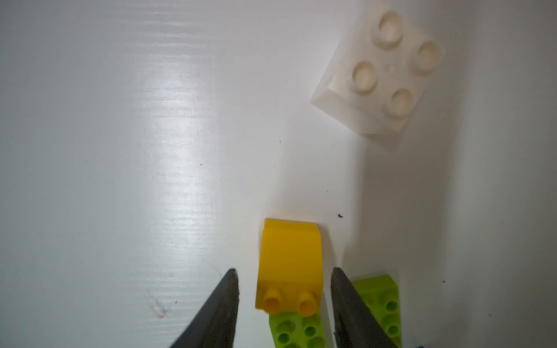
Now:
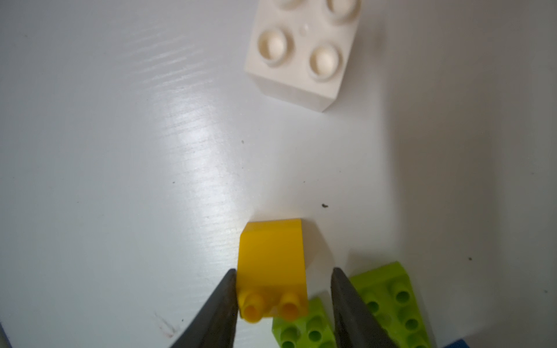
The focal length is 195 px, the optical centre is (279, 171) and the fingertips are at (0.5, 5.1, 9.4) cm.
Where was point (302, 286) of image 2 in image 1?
[318, 285]
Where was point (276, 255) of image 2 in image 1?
[296, 254]
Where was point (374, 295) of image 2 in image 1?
[369, 301]
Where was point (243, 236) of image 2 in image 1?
[265, 231]
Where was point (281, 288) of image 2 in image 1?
[299, 285]
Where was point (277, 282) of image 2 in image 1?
[295, 279]
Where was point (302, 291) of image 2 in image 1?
[317, 290]
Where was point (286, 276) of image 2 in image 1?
[303, 275]
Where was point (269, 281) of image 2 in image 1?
[288, 277]
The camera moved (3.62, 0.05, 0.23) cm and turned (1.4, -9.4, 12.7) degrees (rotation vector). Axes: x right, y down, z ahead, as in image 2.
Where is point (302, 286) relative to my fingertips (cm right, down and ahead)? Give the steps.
Same point in image 1: (318, 285)
Lens distortion: small
With the camera's turn undone = (318, 285) rotated by (-1.4, 9.4, -12.7) degrees = (380, 283)
Parallax in x = 380 - 302 = 78 px
Pixels from centre = 380 - 279 = 101 px
Depth = (focal length · move right - pixels from centre · move ahead) / parallax = (195 · 3.62 - 101 · 0.23) / 78 = (705.9 - 23.23) / 78 = 682.67 / 78 = 8.8 cm
Right of the camera ≈ 1.0 cm
Down from the camera ≈ 4.8 cm
Offset = (right, down, depth) - fingertips = (1.0, 4.8, 8.8) - (0.5, 5.1, 9.4) = (0.5, -0.3, -0.6) cm
If I closed now, would that point be between the fingertips? yes
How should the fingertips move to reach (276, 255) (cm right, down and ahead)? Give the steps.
Same point in image 1: (296, 254)
Lens distortion: small
With the camera's turn undone = (296, 254) rotated by (-1.4, 9.4, -12.7) degrees = (349, 253)
Parallax in x = 349 - 276 = 73 px
Pixels from centre = 349 - 279 = 70 px
Depth = (focal length · move right - pixels from centre · move ahead) / parallax = (195 · 3.62 - 70 · 0.23) / 73 = (705.9 - 16.1) / 73 = 689.8 / 73 = 9.4 cm
Right of the camera ≈ -0.2 cm
Down from the camera ≈ 3.8 cm
Offset = (right, down, depth) - fingertips = (-0.2, 3.8, 9.4) - (0.5, 5.1, 9.4) = (-0.7, -1.3, 0.0) cm
If I closed now, would that point be between the fingertips? maybe
